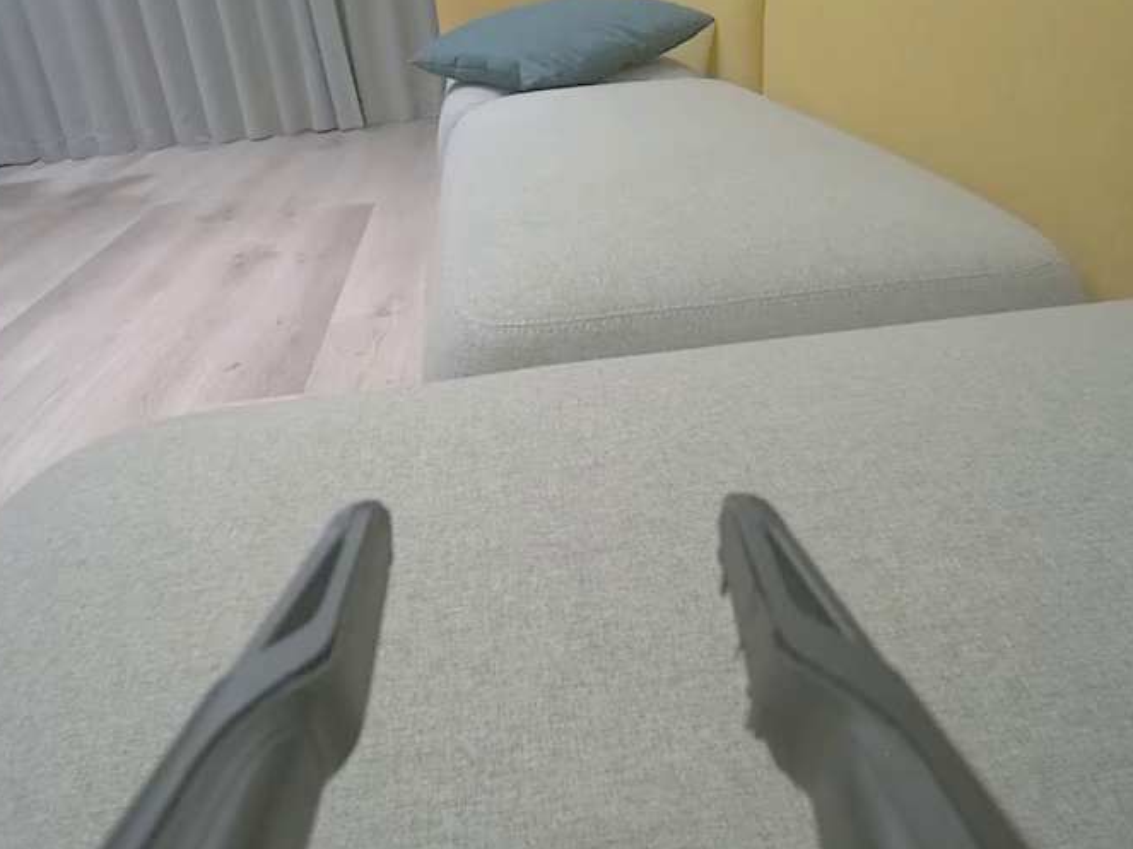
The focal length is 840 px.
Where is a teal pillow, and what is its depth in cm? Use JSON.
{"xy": [561, 41], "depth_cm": 163.7}
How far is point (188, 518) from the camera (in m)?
0.393
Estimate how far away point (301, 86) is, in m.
3.514
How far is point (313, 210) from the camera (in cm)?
239.0
